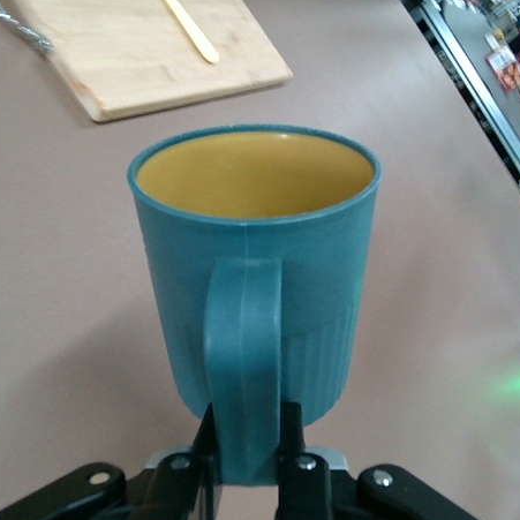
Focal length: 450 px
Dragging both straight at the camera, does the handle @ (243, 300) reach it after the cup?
No
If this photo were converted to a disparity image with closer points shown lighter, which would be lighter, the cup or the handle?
The handle
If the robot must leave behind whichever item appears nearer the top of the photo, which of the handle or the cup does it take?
The handle
